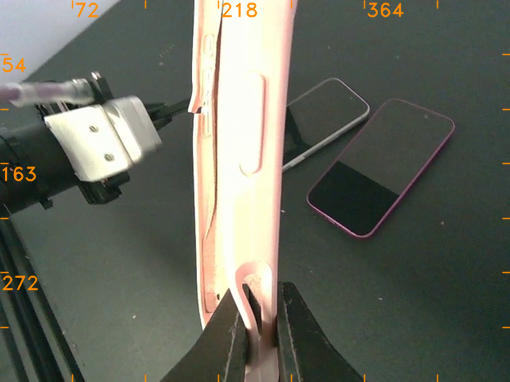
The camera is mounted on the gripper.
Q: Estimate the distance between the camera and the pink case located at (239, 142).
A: 6.2cm
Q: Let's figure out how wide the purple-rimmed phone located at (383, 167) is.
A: 7.3cm
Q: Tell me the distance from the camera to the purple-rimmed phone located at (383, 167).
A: 29.2cm
